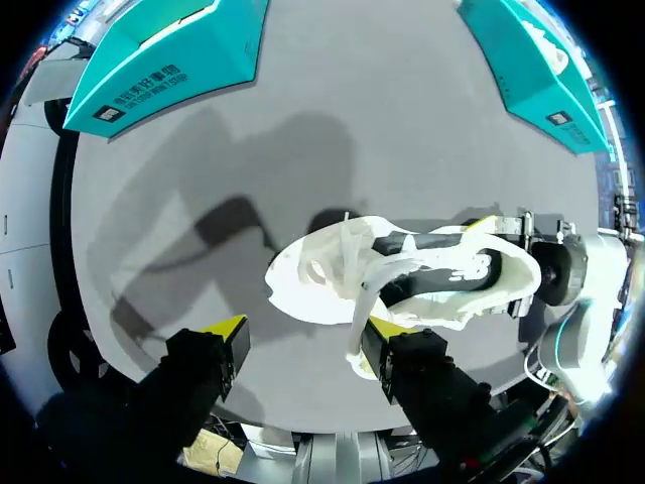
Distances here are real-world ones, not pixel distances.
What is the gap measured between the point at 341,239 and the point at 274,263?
0.07 m

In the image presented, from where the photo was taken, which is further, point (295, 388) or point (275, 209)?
point (295, 388)

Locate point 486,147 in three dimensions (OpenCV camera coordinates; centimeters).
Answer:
(24.8, -13.6, 21.3)

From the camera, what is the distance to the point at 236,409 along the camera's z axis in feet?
1.00

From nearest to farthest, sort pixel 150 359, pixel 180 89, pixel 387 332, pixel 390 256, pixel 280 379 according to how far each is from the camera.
pixel 387 332, pixel 390 256, pixel 180 89, pixel 280 379, pixel 150 359

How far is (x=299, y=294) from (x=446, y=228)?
7.60 inches

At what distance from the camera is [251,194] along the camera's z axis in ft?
0.81

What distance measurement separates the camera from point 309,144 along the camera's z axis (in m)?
0.23

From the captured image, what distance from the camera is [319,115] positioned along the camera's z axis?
229mm

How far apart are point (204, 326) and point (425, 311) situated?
30.5cm

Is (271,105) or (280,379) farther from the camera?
(280,379)

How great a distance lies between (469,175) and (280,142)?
0.825 ft

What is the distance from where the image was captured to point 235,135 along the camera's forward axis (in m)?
0.24

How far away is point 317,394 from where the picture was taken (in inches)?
11.18

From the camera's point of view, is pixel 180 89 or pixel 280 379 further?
pixel 280 379

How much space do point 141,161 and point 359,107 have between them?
0.35 m

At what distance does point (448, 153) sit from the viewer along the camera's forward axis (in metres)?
0.22

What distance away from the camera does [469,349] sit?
0.26 metres

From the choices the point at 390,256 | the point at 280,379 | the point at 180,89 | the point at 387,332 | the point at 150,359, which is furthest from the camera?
the point at 150,359

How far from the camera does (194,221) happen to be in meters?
0.26

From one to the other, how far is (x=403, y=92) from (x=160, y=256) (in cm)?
42.6

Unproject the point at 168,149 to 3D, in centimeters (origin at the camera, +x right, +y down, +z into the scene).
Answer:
(-22.5, -14.0, 24.8)

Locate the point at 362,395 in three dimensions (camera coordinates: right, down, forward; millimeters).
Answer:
(78, 255, 280)
